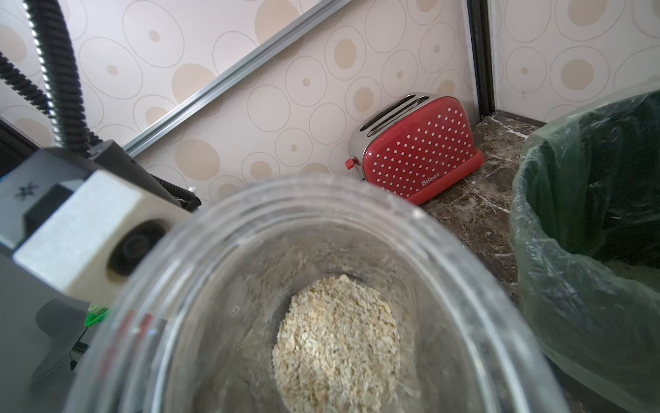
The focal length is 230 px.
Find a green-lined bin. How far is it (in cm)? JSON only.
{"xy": [589, 233], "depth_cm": 26.9}
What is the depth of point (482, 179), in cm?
52.2
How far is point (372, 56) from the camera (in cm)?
57.4
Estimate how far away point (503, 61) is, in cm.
58.9
